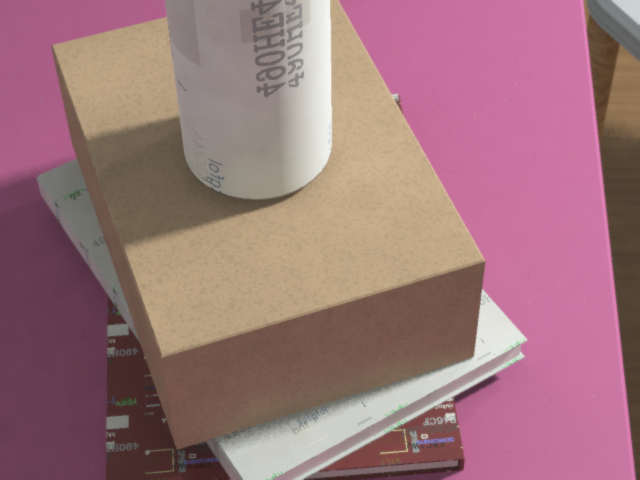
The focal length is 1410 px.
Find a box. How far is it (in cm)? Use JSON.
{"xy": [275, 266], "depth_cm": 59.3}
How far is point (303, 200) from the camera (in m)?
0.617
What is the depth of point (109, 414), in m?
0.649
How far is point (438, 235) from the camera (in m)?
0.603
